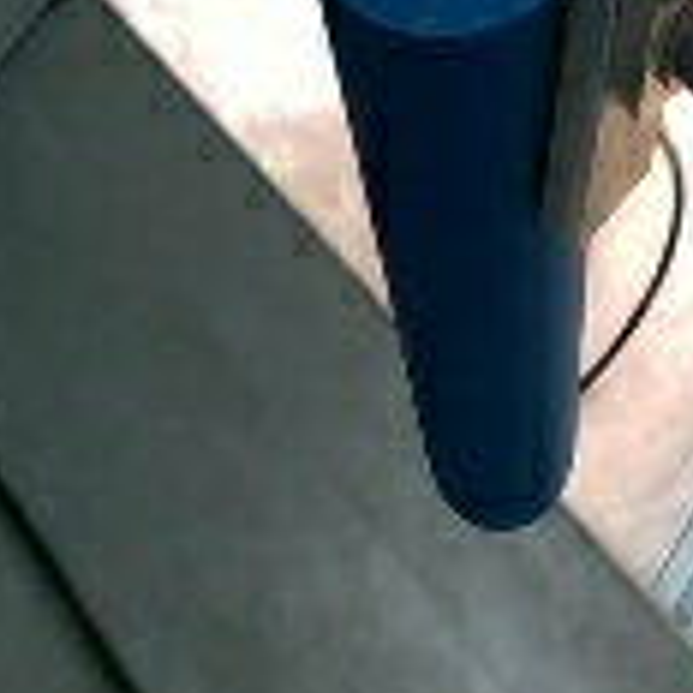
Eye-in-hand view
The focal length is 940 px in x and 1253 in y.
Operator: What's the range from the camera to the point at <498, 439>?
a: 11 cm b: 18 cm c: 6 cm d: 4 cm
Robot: b
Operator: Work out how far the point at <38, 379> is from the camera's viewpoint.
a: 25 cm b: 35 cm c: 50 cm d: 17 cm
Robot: c
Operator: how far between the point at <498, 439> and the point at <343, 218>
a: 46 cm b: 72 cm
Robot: a
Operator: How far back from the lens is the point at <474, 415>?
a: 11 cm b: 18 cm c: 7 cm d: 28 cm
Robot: b
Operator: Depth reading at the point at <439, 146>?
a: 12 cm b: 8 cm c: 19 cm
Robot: a
